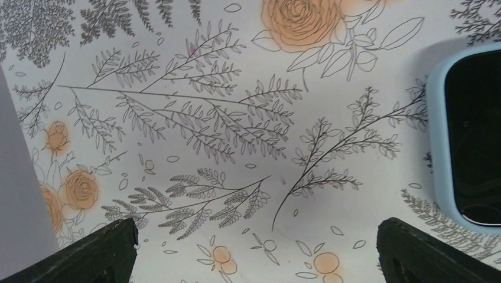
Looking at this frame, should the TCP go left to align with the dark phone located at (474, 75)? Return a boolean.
false

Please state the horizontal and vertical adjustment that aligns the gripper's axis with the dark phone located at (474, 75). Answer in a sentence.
The sideways and vertical offset from the gripper's axis to the dark phone located at (474, 75) is 3.4 inches right and 2.1 inches up.

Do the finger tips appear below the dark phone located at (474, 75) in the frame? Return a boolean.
True.

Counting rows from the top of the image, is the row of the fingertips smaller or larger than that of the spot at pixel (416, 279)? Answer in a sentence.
The row number is smaller for the fingertips.

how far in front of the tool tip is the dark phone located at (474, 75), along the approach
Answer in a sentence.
The remaining forward travel before the fingers are even with the dark phone located at (474, 75) is 1.3 inches.

